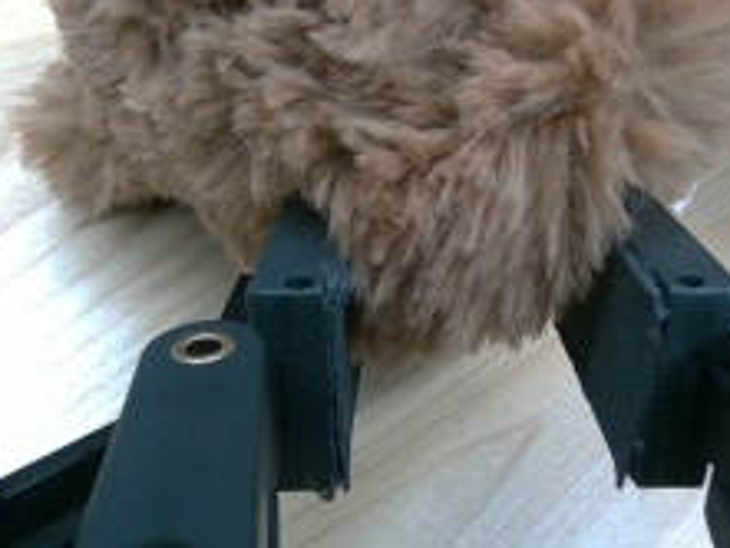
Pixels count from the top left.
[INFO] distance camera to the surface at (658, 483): 0.09 m
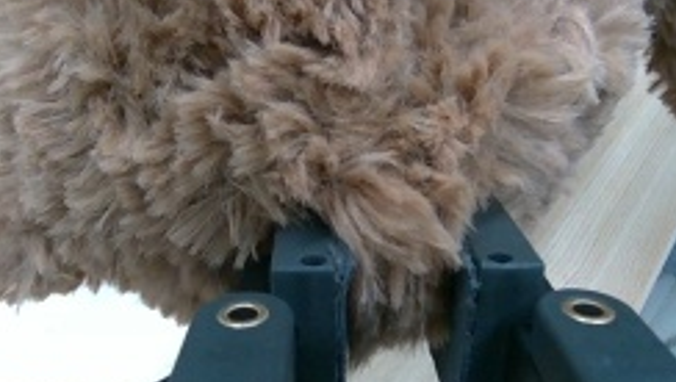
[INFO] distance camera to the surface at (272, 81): 0.09 m
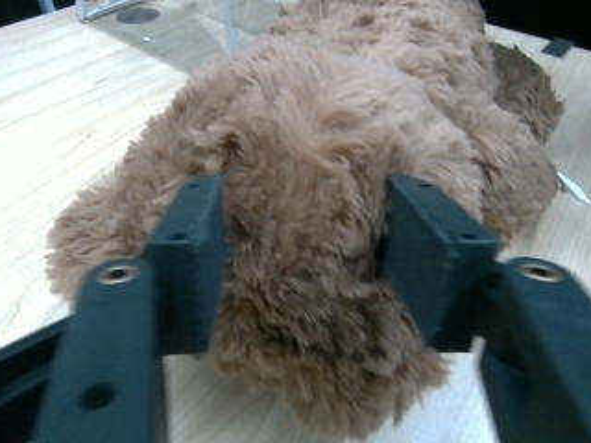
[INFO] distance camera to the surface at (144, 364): 0.06 m
